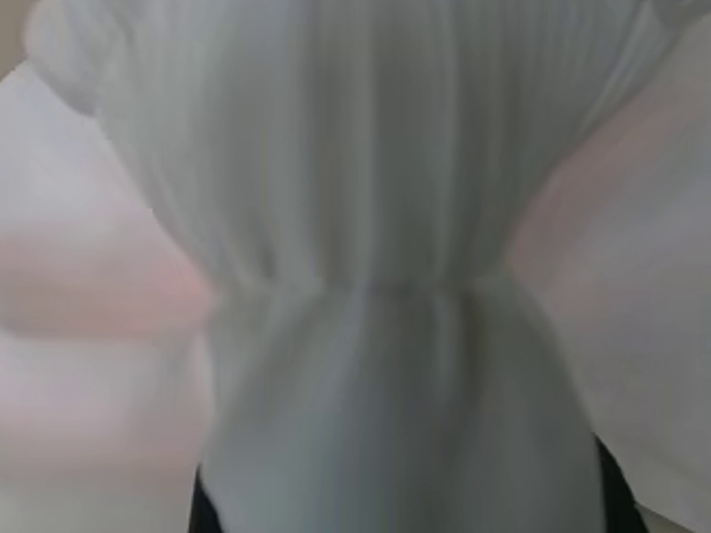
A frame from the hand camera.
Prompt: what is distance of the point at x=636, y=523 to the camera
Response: Around 75 millimeters

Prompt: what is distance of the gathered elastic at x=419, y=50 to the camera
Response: Around 66 millimeters

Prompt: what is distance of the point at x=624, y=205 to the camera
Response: Around 141 millimeters

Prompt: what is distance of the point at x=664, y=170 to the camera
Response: Around 147 millimeters

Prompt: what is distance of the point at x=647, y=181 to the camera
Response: Around 145 millimeters

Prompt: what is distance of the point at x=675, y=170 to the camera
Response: Around 147 millimeters

